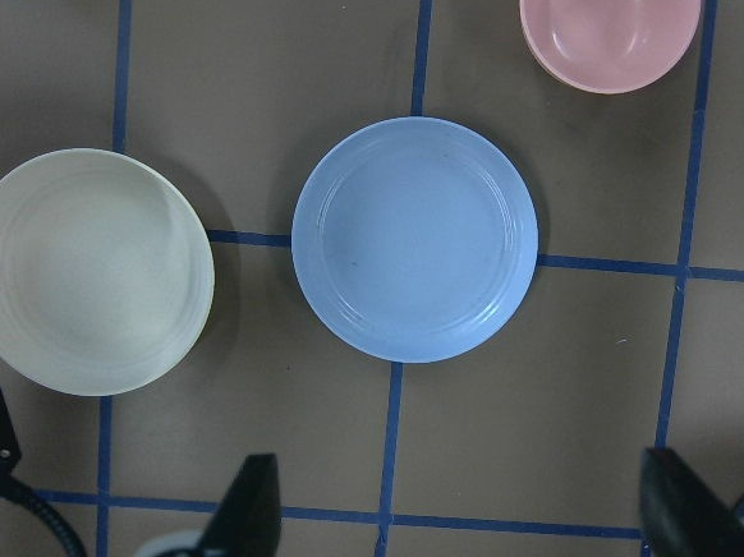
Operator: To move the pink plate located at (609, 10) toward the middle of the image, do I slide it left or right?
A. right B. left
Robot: B.
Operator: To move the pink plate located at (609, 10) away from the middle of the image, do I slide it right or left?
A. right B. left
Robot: A.
